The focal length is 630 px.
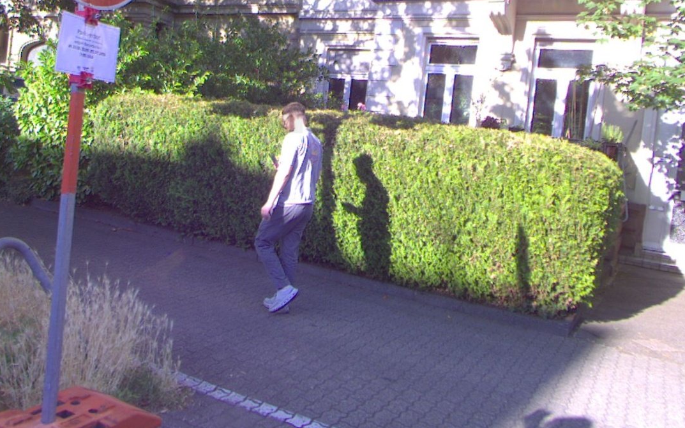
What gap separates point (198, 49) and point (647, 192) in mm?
7997

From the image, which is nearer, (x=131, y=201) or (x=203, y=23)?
(x=131, y=201)

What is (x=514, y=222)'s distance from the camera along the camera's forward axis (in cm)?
594

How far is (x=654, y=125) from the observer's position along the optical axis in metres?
11.1

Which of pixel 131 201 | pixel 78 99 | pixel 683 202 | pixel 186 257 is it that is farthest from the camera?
pixel 683 202

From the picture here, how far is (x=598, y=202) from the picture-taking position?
5.92 metres

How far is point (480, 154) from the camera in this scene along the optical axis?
6.06 metres

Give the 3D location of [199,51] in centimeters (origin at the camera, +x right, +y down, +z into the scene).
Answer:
(-255, -277, 1088)

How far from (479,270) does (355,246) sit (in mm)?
1294

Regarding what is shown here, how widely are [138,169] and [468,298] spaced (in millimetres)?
4382

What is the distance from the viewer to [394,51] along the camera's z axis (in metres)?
13.1

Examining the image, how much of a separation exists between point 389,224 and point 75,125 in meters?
4.94

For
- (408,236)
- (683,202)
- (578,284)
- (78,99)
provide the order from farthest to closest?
(683,202)
(78,99)
(408,236)
(578,284)

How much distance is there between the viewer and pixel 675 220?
1122 cm

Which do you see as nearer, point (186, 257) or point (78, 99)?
point (186, 257)

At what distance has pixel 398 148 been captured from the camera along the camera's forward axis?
6355mm

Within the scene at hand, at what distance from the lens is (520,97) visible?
39.2ft

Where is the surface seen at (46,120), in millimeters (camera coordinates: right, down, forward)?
(-4360, -1317, 8884)

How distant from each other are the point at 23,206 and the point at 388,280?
5.97 m

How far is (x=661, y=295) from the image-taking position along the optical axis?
29.0ft

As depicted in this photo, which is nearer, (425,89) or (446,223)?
(446,223)

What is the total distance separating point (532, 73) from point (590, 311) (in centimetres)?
600

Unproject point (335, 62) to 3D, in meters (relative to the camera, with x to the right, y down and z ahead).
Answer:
(-0.17, -3.30, 14.04)
